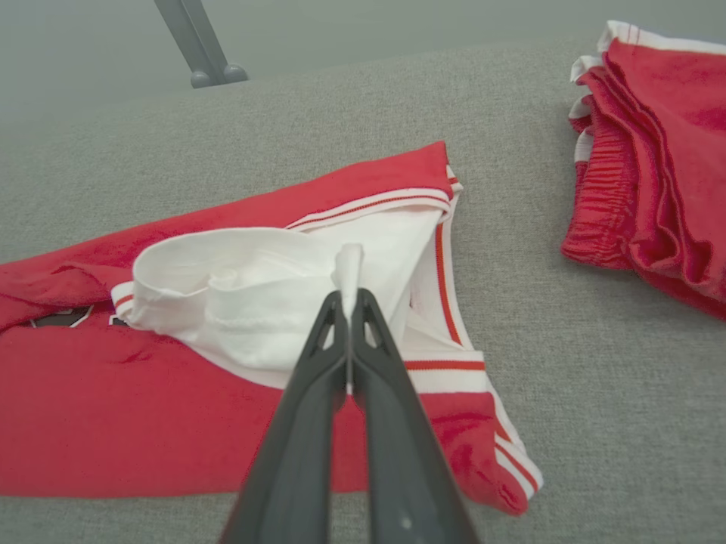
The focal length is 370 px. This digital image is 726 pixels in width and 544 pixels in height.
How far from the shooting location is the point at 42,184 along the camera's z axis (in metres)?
0.29

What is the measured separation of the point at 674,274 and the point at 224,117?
0.31 meters

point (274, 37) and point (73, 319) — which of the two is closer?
point (73, 319)

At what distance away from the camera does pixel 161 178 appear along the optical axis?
0.875 feet

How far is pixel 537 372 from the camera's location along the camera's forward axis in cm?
16.5

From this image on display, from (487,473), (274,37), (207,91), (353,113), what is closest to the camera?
(487,473)

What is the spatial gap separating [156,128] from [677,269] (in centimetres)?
36.8

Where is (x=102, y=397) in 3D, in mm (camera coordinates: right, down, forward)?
(-131, 64, 176)

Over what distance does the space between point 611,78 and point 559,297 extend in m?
0.12

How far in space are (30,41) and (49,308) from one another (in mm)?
730

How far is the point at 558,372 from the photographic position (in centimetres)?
16.4

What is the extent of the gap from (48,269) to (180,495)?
154mm

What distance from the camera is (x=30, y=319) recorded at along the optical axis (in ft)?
0.66

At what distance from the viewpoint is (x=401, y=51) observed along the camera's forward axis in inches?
24.88

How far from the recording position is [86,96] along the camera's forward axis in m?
0.69

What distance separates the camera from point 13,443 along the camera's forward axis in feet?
0.56

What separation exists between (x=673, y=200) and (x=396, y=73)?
9.20 inches

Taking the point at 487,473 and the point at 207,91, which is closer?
the point at 487,473

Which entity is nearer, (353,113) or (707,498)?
(707,498)

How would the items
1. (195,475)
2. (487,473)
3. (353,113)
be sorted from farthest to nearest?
(353,113), (195,475), (487,473)

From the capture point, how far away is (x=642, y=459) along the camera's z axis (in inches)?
5.73

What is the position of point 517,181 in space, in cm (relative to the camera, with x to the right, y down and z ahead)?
(8.9, -5.2, 22.1)

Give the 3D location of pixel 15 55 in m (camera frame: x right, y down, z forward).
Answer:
(-0.653, -0.410, 0.621)
